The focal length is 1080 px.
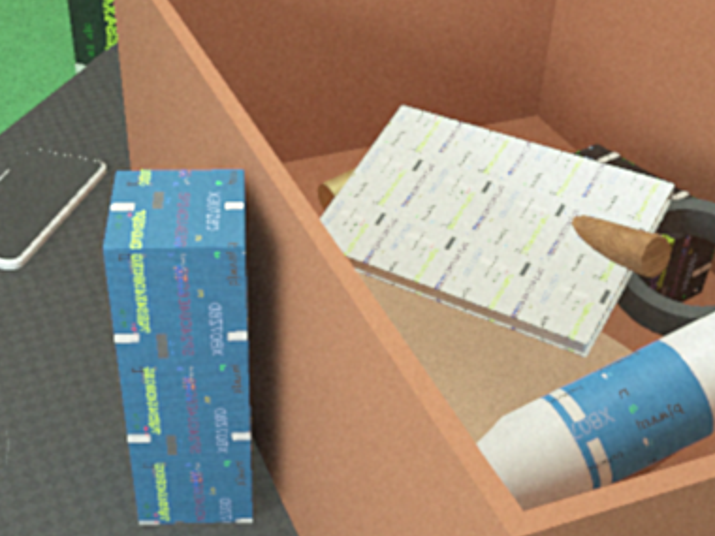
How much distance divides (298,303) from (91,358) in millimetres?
270

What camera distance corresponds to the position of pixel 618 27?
904 mm

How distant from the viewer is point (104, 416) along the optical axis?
0.698 m

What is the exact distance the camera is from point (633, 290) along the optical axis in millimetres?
653

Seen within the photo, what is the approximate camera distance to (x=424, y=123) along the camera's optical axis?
743 millimetres

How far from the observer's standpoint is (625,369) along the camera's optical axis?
1.969 feet

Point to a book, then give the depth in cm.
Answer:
[492,226], 67.9 cm

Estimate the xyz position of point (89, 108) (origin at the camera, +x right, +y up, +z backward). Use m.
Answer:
(-0.258, 0.154, -1.034)

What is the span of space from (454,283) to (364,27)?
1.107 ft

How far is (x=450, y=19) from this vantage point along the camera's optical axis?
0.945 meters

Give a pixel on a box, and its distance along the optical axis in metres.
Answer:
(183, 341), 0.545 metres

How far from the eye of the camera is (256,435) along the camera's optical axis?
0.675 meters

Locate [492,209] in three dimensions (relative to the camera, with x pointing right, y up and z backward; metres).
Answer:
(0.084, 0.036, -0.688)

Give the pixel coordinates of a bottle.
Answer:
[633, 412]

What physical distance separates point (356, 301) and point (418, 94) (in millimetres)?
554

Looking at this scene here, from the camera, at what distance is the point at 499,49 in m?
0.985

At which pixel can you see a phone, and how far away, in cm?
(21, 209), 87.5 cm

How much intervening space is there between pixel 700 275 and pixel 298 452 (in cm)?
37.6
